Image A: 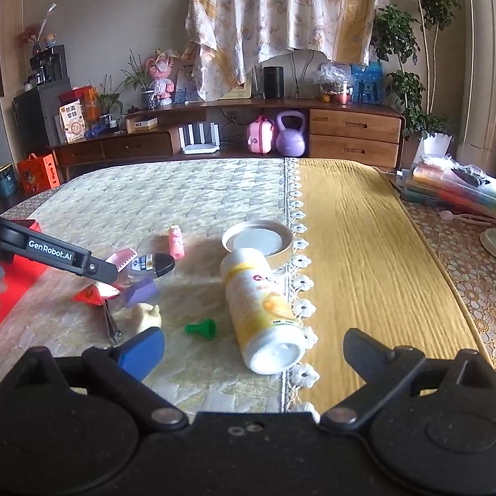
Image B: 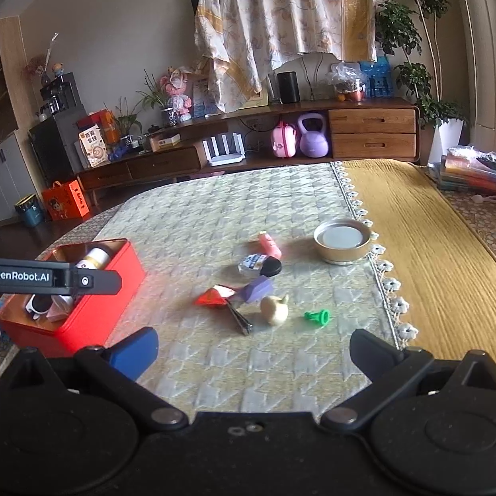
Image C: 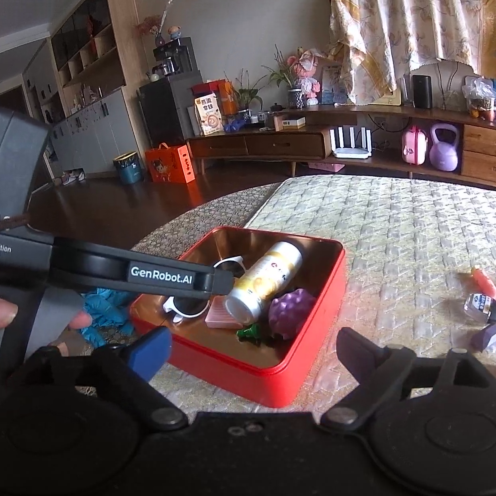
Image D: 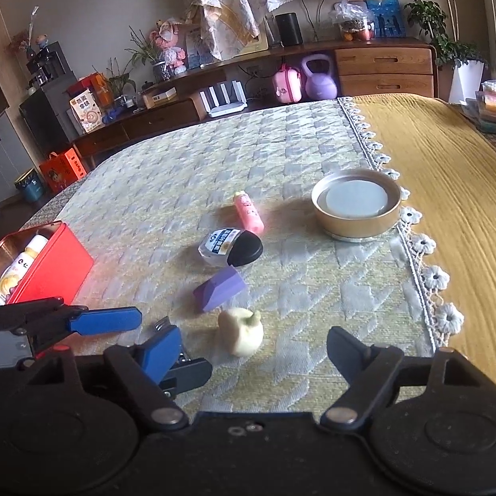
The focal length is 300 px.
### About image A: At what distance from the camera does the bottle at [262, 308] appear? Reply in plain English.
From the lens, the bottle at [262, 308] is about 7.9 inches away.

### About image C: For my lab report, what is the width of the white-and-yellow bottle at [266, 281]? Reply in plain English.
In reality, the white-and-yellow bottle at [266, 281] is 1.5 inches wide.

